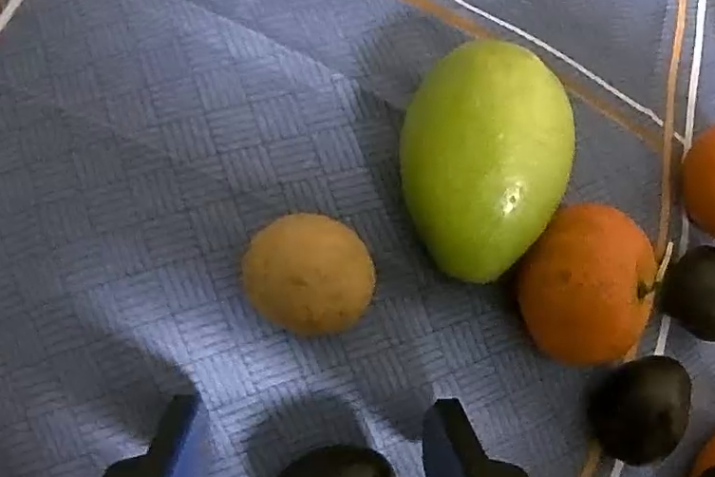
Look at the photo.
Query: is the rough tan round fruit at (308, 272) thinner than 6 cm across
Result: yes
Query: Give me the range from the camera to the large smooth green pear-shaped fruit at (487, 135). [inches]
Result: 4.3 in
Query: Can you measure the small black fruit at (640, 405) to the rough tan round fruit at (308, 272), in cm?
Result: 8.6 cm
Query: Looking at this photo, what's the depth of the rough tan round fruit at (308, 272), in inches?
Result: 4.2 in
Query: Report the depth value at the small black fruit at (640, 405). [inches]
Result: 4.7 in
